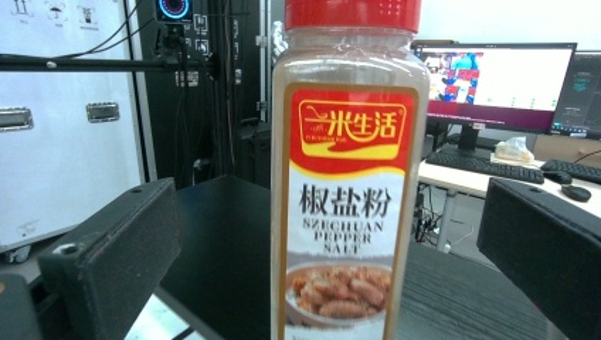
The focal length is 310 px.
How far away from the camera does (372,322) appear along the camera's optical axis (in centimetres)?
15.2

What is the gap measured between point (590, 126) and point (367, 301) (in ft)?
4.875

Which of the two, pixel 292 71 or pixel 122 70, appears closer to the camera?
pixel 292 71

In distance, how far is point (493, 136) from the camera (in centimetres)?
164.2

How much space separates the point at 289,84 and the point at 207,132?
2.090 m

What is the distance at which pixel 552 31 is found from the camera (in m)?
1.844

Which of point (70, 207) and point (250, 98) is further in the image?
point (250, 98)

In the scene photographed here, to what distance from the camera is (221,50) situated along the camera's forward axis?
51.49 inches

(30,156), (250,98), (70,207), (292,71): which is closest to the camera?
(292,71)

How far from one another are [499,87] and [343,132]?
1497 millimetres

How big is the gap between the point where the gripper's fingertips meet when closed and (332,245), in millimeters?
41

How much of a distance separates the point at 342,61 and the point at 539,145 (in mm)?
1754

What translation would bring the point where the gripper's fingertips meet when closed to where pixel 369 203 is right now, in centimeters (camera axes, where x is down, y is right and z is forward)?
(0.8, 2.2, 2.4)

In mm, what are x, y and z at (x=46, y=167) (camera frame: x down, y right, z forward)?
(-8, -1280, 1541)

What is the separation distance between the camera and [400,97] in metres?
0.125

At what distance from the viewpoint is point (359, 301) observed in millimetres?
149

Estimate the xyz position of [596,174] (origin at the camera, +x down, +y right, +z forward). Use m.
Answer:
(0.021, 1.148, 1.188)

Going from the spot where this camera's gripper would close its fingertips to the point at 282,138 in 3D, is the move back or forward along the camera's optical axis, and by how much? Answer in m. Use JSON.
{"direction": "forward", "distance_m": 0.021}

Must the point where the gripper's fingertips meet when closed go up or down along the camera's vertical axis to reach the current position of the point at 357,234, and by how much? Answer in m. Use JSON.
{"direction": "down", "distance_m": 0.023}

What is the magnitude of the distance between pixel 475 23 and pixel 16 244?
117.71 inches

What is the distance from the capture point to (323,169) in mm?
132

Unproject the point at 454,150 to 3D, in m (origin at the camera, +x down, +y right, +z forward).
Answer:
(-0.092, 0.759, 1.510)

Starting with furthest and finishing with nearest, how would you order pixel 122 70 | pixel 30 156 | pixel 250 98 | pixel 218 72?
pixel 250 98
pixel 30 156
pixel 218 72
pixel 122 70

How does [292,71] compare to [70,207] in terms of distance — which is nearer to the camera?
[292,71]

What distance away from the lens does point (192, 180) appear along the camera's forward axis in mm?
2079

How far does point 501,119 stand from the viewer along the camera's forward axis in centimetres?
134.2

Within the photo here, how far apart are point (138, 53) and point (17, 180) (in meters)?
0.876
